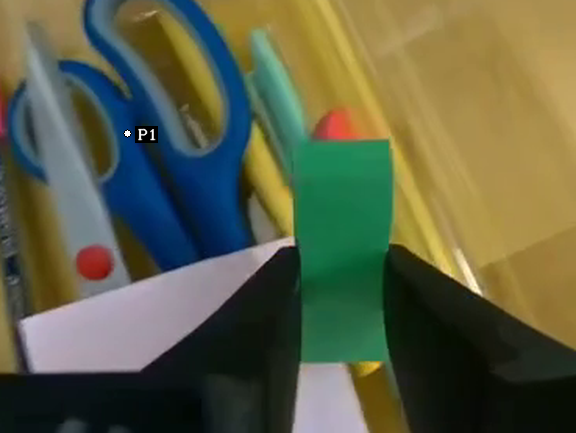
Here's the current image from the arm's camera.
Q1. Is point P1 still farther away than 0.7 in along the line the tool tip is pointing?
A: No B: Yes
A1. B

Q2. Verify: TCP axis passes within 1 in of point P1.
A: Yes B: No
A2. B

